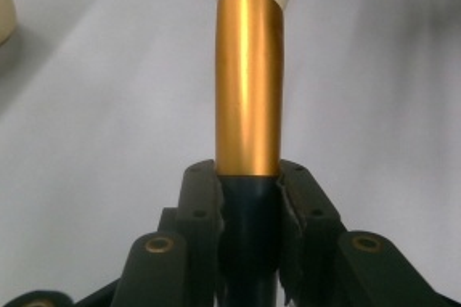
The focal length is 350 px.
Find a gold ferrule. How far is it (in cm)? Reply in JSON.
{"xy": [249, 40], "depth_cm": 7.4}
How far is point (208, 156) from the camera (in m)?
0.189
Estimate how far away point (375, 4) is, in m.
0.278
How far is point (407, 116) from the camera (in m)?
0.229
